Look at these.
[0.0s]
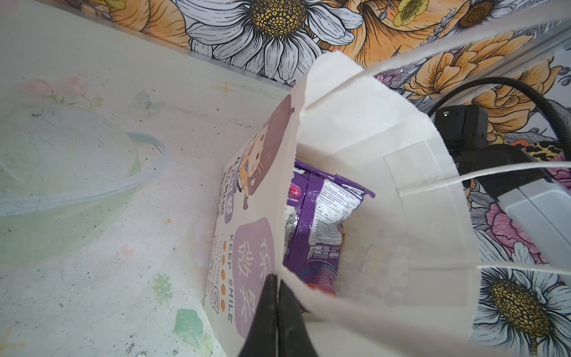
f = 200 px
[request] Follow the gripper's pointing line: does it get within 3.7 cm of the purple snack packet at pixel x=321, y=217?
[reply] nope
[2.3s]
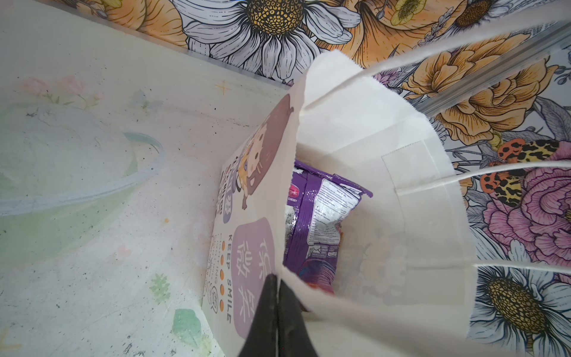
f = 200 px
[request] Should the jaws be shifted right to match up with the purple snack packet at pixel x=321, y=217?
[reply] yep
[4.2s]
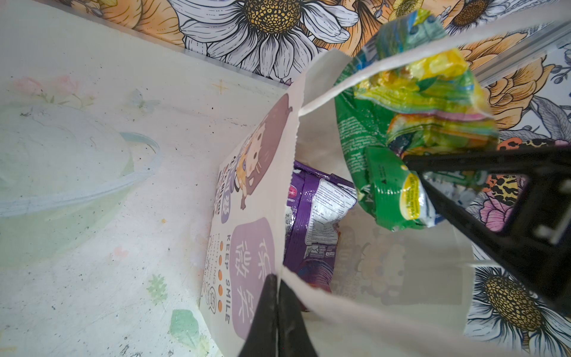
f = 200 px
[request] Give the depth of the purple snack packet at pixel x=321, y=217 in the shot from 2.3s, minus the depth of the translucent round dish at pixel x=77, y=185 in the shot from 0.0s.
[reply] -6.5 cm
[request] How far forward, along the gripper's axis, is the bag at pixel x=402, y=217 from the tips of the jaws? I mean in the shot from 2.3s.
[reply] 11.0 cm
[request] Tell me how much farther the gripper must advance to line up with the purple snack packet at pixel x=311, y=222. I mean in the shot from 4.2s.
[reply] 8.6 cm
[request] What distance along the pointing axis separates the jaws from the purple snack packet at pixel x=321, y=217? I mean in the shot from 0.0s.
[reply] 9.1 cm
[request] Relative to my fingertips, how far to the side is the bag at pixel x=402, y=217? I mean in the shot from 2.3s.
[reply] 13.6 cm right
